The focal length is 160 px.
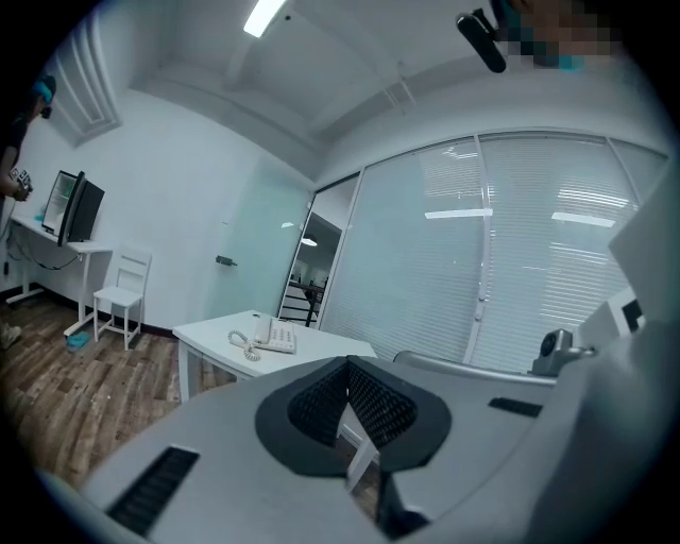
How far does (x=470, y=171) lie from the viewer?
762 millimetres

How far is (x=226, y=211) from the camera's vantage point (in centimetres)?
146.3

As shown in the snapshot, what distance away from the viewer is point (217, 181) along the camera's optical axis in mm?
1337

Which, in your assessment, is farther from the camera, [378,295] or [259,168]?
[259,168]

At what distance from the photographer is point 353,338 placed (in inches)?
43.04

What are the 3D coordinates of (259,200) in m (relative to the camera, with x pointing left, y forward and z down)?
(0.992, 1.691, -0.877)

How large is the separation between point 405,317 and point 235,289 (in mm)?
1724

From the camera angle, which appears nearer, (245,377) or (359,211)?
(245,377)

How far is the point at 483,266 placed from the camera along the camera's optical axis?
0.645 metres

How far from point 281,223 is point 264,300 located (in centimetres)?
98.1

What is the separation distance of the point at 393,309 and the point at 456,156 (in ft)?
3.841

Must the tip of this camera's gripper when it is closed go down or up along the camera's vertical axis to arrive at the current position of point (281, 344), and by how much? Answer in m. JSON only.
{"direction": "down", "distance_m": 0.214}

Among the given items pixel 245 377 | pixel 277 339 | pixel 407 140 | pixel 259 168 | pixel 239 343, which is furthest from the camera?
pixel 259 168

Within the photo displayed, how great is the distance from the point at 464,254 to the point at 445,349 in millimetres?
504

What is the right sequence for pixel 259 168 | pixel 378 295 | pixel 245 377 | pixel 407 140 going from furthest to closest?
pixel 259 168
pixel 407 140
pixel 378 295
pixel 245 377

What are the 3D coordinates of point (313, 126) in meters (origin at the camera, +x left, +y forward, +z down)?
(0.447, 1.956, -2.288)

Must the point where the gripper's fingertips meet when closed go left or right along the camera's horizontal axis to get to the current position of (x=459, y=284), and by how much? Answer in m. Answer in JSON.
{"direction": "right", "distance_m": 0.596}

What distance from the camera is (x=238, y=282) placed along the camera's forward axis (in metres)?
1.615

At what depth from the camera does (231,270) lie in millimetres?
1554

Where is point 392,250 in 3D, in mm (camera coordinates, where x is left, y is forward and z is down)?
(-342, 1062, -159)

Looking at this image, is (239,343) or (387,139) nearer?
(239,343)

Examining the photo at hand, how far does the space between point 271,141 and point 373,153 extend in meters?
1.400

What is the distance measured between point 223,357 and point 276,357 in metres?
0.175

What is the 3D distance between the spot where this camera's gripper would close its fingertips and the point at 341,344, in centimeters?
77.3

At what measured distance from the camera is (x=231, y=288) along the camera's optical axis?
1560 mm

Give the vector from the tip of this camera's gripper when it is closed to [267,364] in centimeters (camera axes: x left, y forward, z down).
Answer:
(24.2, 32.0, 23.2)

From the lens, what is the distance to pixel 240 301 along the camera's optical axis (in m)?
1.636
